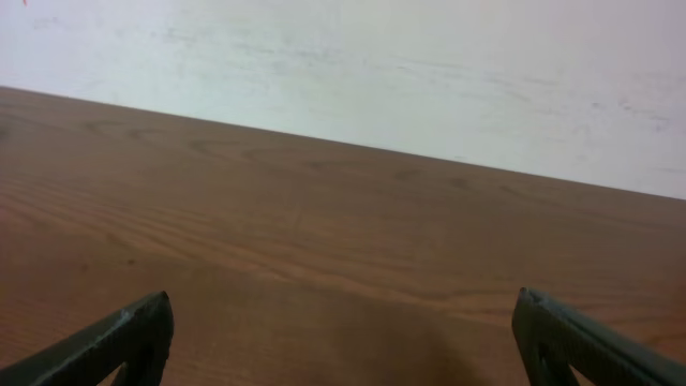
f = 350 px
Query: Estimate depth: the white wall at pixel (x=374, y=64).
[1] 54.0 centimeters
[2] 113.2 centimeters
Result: 1
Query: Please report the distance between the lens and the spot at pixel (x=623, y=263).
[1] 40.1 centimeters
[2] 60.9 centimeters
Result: 1
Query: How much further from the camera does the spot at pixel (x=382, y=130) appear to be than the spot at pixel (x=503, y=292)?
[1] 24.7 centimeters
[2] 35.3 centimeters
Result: 1
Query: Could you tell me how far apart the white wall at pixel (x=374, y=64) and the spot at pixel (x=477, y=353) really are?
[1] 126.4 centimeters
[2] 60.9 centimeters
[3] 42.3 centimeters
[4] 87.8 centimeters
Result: 3
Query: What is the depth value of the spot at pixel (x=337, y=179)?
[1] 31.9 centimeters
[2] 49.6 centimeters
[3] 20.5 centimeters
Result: 2
